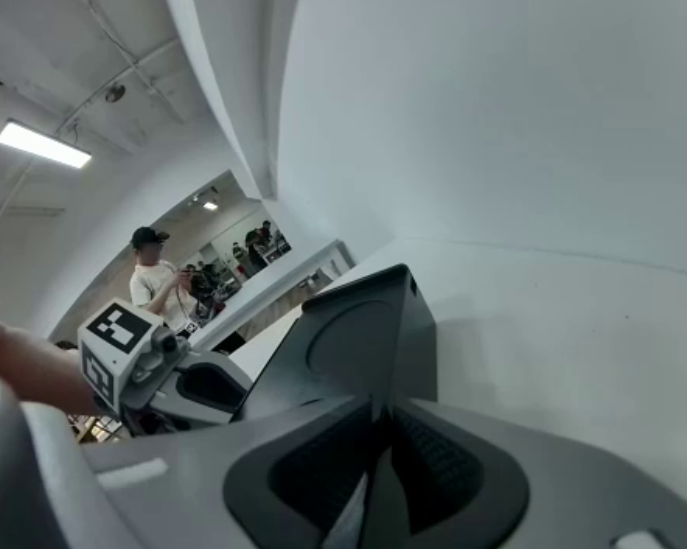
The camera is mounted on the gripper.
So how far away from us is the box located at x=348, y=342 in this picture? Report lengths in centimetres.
15.9cm
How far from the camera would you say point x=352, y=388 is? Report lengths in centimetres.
12.8cm
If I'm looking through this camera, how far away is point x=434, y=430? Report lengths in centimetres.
7.0cm
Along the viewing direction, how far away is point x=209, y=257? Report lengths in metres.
4.560m
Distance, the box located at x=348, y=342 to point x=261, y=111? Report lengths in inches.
47.0in
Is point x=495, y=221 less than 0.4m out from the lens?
Yep
